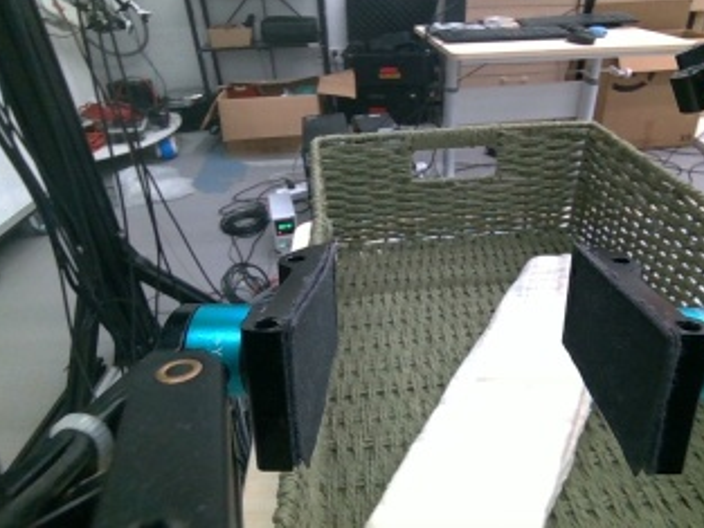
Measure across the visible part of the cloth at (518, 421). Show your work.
Real span ≈ 8.2 cm
Opposite edges: (450, 381), (573, 453)
Span in the image = √((573 - 450)² + (453 - 381)²) = 143 px
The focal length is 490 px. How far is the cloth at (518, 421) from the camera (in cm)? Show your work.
Depth = focal length × real span / span in the image = 490 × 8.2 / 143 = 28.1 cm
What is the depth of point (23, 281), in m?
1.737
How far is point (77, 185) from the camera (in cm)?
104.4
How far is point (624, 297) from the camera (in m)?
0.083
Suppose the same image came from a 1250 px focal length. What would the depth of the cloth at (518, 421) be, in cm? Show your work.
Depth = focal length × real span / span in the image = 1250 × 8.2 / 143 = 71.7 cm
